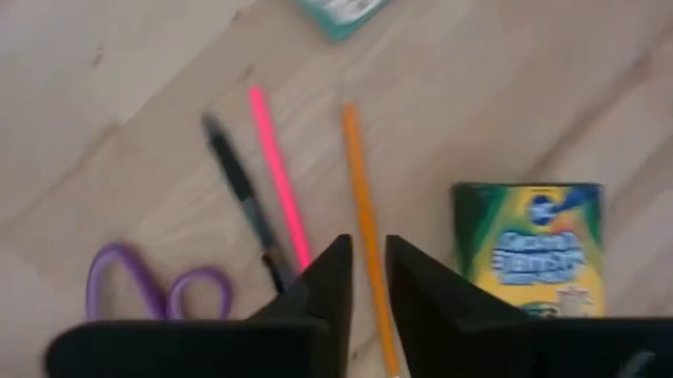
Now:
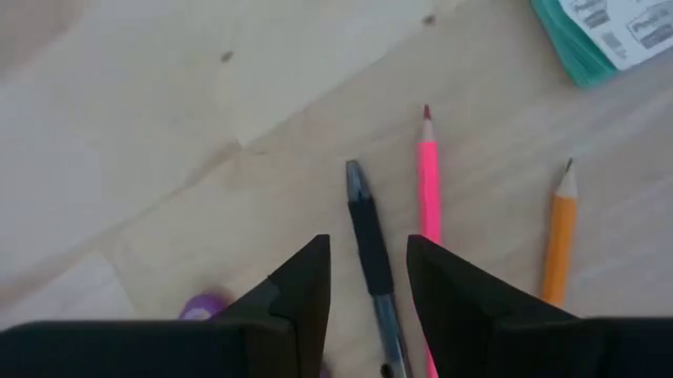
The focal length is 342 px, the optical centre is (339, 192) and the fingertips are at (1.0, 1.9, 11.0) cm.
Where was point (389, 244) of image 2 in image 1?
[245, 167]
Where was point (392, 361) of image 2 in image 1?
[269, 251]
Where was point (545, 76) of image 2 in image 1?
[312, 39]
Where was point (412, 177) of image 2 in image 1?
[250, 118]
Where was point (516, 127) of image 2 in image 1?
[305, 72]
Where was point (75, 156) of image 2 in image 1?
out of view
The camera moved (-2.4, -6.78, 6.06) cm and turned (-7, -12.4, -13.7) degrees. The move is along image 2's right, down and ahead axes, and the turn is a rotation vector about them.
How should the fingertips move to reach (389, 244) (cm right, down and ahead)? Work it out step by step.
In image 1: (245, 167)
Lens distortion: small
Corrected for the turn = (245, 167) rotated by (7, 12.4, 13.7) degrees = (333, 113)
Shift in y = 113 - 244 = -131 px
Pixels from centre = 113 - 192 = -79 px
Depth = (focal length * move down - pixels from centre * move ahead) / shift = (342 * (-6.78) - (-79) * 6.06) / (-131) = (-2318.76 - (-478.74)) / (-131) = -1840.02 / (-131) = 14.0 cm
Right of the camera = (x - centre x) * depth / focal length = (389 - 339) * 14.0 / 342 = 2.0 cm
Down from the camera = (y - centre y) * depth / focal length = (244 - 192) * 14.0 / 342 = 2.1 cm
From the fingertips = (right, down, depth) - fingertips = (2.0, 2.1, 14.0) - (1.0, 1.9, 11.0) = (1.0, 0.2, 3.0) cm
Would the fingertips close on that exact spot? no
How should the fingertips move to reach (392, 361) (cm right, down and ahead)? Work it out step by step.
In image 1: (269, 251)
Lens distortion: small
Corrected for the turn = (269, 251) rotated by (7, 12.4, 13.7) degrees = (337, 199)
Shift in y = 199 - 361 = -162 px
Pixels from centre = 199 - 192 = 7 px
Depth = (focal length * move down - pixels from centre * move ahead) / shift = (342 * (-6.78) - 7 * 6.06) / (-162) = (-2318.76 - 42.42) / (-162) = -2361.18 / (-162) = 14.6 cm
Right of the camera = (x - centre x) * depth / focal length = (392 - 339) * 14.6 / 342 = 2.3 cm
Down from the camera = (y - centre y) * depth / focal length = (361 - 192) * 14.6 / 342 = 7.2 cm
From the fingertips = (right, down, depth) - fingertips = (2.3, 7.2, 14.6) - (1.0, 1.9, 11.0) = (1.3, 5.3, 3.6) cm
Would the fingertips close on that exact spot? no
